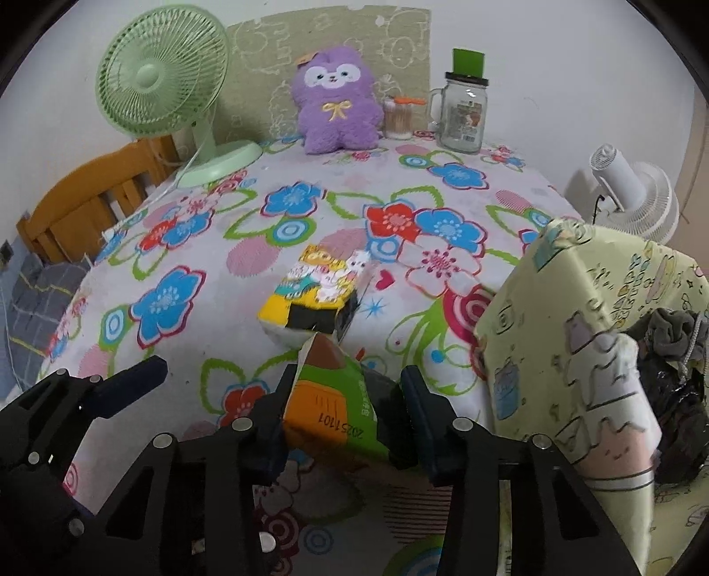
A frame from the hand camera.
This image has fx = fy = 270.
Estimate depth: point (305,422). Use cm.
Roughly 7.6 centimetres from the viewpoint.
Estimate depth: point (192,370). Use cm.
Roughly 16.2 centimetres from the viewpoint.
Estimate depth: point (353,457). Use cm.
Roughly 7.9 centimetres from the viewpoint.
Estimate depth: point (171,321). Use cm.
Roughly 18.9 centimetres from the viewpoint.
Estimate depth: point (470,383). Use cm.
Roughly 14.7 centimetres from the viewpoint.
